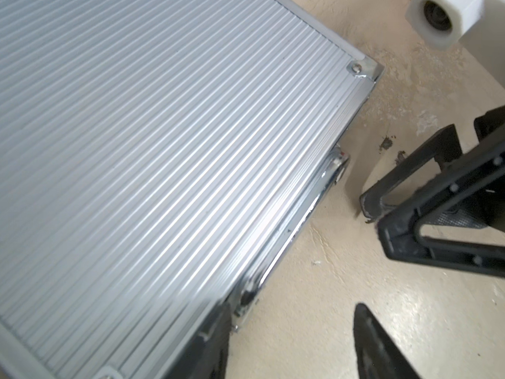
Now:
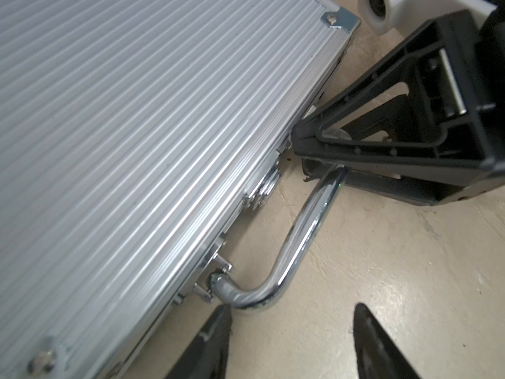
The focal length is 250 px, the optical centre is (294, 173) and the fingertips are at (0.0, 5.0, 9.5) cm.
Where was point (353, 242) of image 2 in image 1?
[370, 252]
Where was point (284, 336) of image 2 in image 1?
[306, 338]
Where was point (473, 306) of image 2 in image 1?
[488, 316]
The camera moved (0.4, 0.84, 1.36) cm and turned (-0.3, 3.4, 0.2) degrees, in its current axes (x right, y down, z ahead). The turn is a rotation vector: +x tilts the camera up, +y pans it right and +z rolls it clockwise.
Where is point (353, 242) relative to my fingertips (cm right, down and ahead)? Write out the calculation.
In image 1: (370, 252)
Lens distortion: small
Without the rotation = (370, 252) rotated by (0.3, -3.4, -0.2) degrees = (354, 249)
Parallax in y = 249 − 242 = 7 px, too small to triangulate
Estimated depth ≈ 16.3 cm
Right of the camera ≈ 3.9 cm
Down from the camera ≈ 4.2 cm
From the fingertips = (right, down, depth) − fingertips = (3.9, 4.2, 16.3) − (0.0, 5.0, 9.5) = (3.9, -0.8, 6.8) cm
Between the fingers? no
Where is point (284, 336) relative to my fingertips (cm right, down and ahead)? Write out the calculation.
In image 1: (306, 338)
Lens distortion: small
Without the rotation = (306, 338) rotated by (0.3, -3.4, -0.2) degrees = (292, 336)
Parallax in x = 292 − 284 = 8 px, too small to triangulate
Estimated depth ≈ 13.7 cm
Right of the camera ≈ -0.6 cm
Down from the camera ≈ 8.4 cm
From the fingertips = (right, down, depth) − fingertips = (-0.6, 8.4, 13.7) − (0.0, 5.0, 9.5) = (-0.6, 3.4, 4.2) cm
Between the fingers? no
